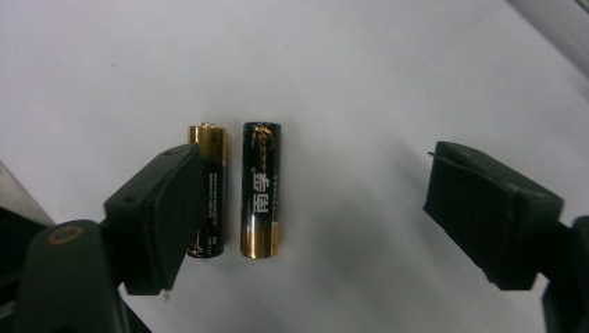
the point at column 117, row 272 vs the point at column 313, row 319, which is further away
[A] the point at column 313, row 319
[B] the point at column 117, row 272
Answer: A
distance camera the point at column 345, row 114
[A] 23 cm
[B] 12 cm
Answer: B
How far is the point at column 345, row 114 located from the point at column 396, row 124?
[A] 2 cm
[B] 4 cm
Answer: A
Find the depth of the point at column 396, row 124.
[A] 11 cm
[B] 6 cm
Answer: A
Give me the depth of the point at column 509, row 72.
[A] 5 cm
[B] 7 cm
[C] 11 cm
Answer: C
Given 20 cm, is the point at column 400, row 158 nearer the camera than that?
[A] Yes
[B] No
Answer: A
